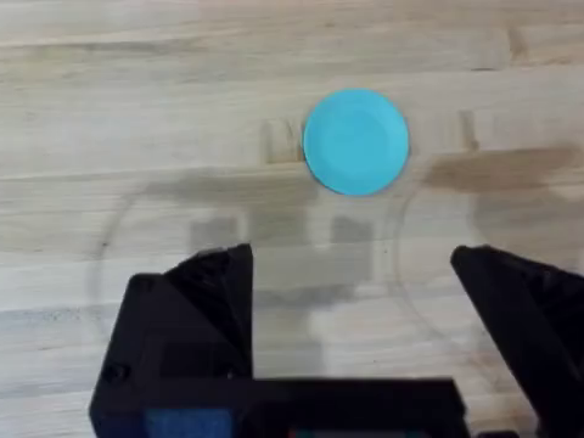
Between the spot at x=111, y=104 and the spot at x=472, y=419, how far is it, in cm? Answer in a sentence.
A straight line from the spot at x=472, y=419 to the spot at x=111, y=104 would be 52.8 cm long.

I'm wondering how far the spot at x=421, y=43 is from the spot at x=511, y=228. Give it in cm. Answer in a sentence.
Going straight from the spot at x=511, y=228 to the spot at x=421, y=43 covers 22.9 cm.

How far is the spot at x=291, y=105 from me, looking through this camera, in cm? Answer in a sentence.
The spot at x=291, y=105 sits 48.2 cm from the camera.

Is the spot at x=472, y=419 more distant from the camera than 120 cm? (yes/no)
No

Say how far the spot at x=432, y=285 is from the spot at x=428, y=214. Give it in cm. Answer in a sentence.
The spot at x=432, y=285 and the spot at x=428, y=214 are 7.9 cm apart.

At what distance from the camera does the spot at x=111, y=104 appear, in cm? Answer in a sentence.
From the viewpoint of this photo, the spot at x=111, y=104 is 45.3 cm away.

From the camera, how far is the spot at x=432, y=285, in cm? Answer in a sentence.
The spot at x=432, y=285 lies at roughly 50.7 cm from the camera.

What's the z-distance of the spot at x=428, y=214 from the camera, in cm? Answer in a sentence.
Looking through the camera, the spot at x=428, y=214 is about 50.6 cm away.

